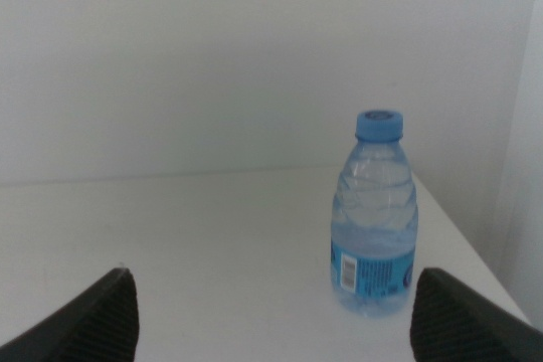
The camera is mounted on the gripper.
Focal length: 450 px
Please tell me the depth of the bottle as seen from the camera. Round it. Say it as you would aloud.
Thirteen inches
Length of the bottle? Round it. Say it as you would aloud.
Six inches
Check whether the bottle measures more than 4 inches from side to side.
No
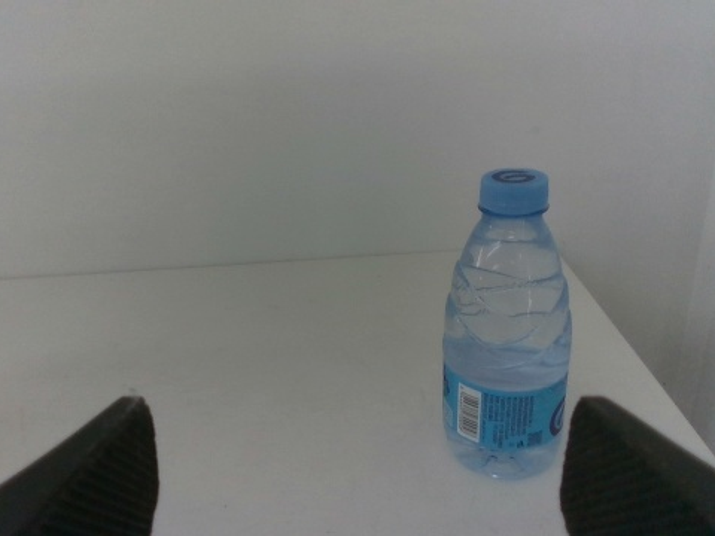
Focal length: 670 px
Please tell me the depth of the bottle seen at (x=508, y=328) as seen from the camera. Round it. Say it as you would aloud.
Thirteen inches
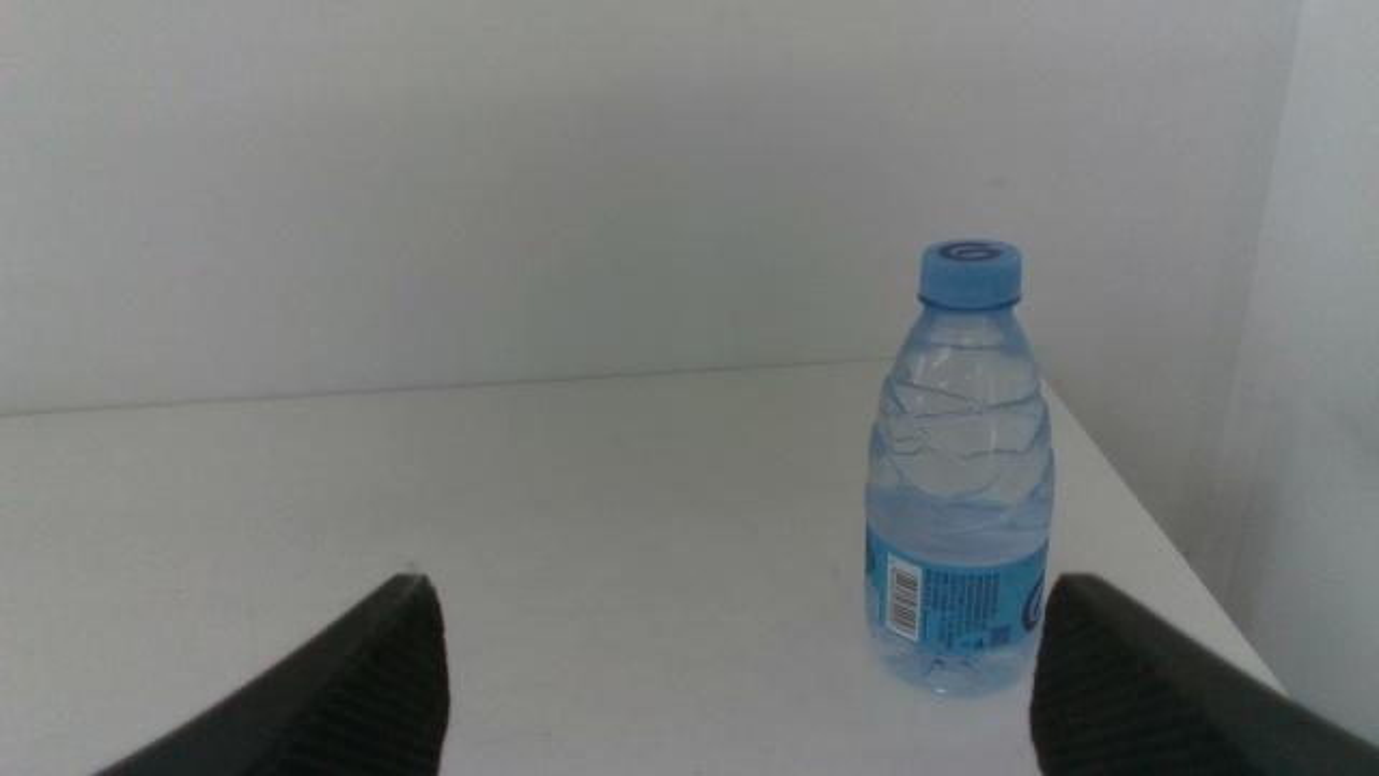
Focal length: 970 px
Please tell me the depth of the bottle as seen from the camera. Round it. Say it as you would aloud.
Thirteen inches
